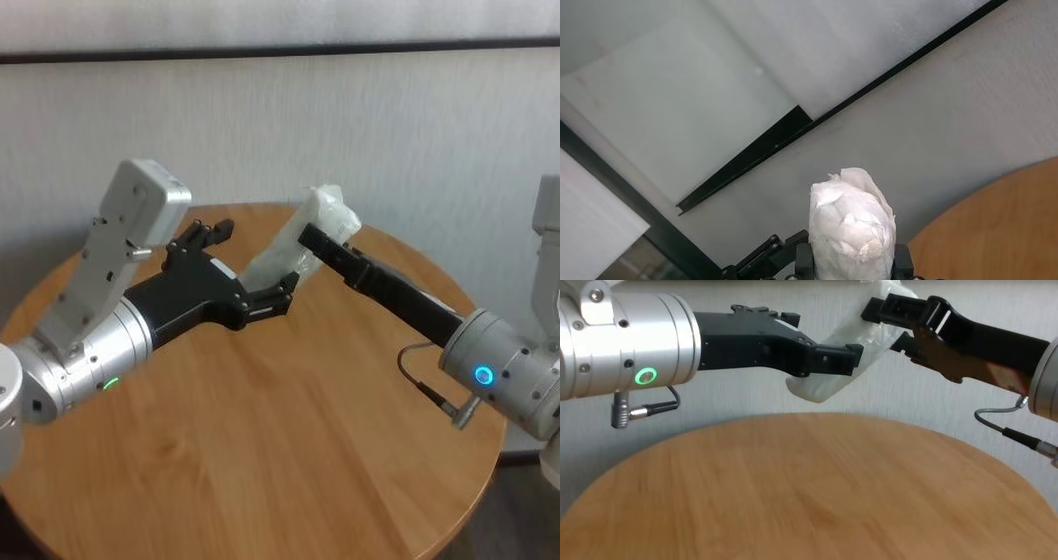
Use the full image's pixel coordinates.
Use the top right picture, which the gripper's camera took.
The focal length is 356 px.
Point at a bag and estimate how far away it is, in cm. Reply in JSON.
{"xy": [851, 243], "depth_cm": 13.6}
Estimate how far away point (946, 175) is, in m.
0.661
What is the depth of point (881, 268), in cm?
14.2
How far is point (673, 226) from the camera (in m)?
2.009
